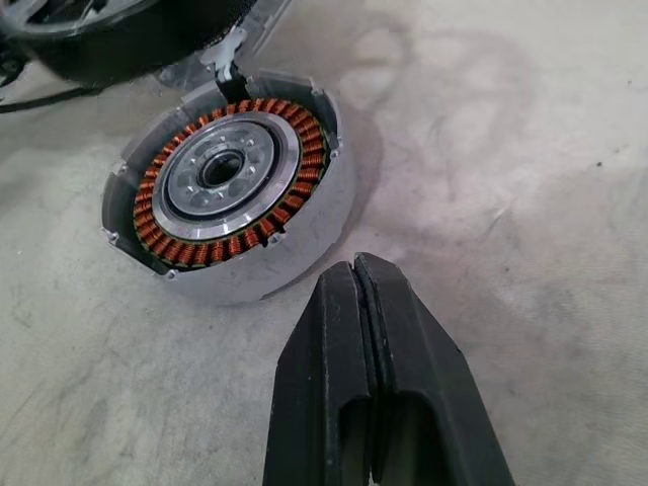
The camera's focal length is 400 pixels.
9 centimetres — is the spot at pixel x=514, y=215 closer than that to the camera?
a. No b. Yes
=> a
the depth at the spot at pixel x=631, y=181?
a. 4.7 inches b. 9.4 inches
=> a
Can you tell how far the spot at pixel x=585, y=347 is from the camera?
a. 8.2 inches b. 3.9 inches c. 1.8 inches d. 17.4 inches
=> b
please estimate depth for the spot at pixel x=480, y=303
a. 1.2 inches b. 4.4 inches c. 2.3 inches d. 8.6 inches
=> b
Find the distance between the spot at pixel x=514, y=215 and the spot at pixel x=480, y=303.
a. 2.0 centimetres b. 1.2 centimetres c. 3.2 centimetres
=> c
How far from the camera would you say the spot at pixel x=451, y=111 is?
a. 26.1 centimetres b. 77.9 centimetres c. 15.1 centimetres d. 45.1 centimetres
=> c
